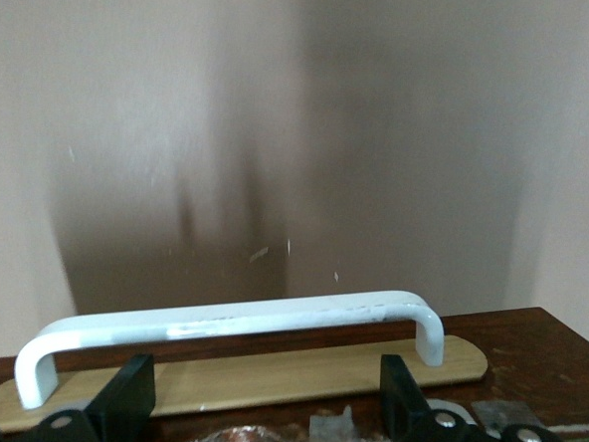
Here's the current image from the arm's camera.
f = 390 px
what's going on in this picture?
a white handle on a light wooden board sits on a dark brown wooden surface in front of a shiny grey-beige panel, with two black gripper fingers at the bottom edge.
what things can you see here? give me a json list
["white handle", "light wooden board", "dark brown wooden surface", "black gripper fingers", "shiny grey-beige wall or panel"]
Please tell me the depth of the point at 353,118 as seen from the camera.
about 27.4cm
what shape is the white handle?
it's a long, mostly straight bar that bends down at both ends.
Find the depth of the point at 345,319.
about 15.5cm
depth from camera for the handle @ 232,320
about 15.0cm
